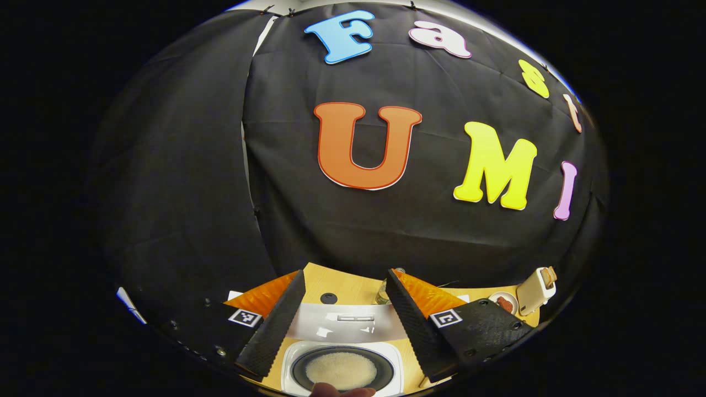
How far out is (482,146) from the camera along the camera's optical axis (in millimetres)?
387

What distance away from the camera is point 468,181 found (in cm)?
43.6

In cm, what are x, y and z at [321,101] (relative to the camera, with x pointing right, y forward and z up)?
(-9.3, 42.9, 33.4)

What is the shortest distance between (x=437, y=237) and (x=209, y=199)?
2.336ft

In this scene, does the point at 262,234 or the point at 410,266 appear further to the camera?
the point at 262,234

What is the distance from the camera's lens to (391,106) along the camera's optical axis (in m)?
0.402

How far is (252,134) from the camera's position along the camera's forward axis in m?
0.460

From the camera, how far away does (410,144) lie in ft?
1.432

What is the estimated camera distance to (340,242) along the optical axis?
55.6 cm

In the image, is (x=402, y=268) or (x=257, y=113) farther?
(x=402, y=268)

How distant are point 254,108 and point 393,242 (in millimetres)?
669

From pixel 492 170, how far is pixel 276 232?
77.4 centimetres

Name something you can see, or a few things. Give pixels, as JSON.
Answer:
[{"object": "rice cooker", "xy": [341, 353]}]

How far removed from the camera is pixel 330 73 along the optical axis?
1.260ft

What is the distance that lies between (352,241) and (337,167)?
0.264m

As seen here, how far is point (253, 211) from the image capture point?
21.65 inches

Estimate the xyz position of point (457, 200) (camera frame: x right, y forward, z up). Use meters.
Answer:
(0.313, 0.462, 0.005)

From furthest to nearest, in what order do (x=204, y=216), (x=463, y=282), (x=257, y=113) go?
(x=463, y=282), (x=257, y=113), (x=204, y=216)
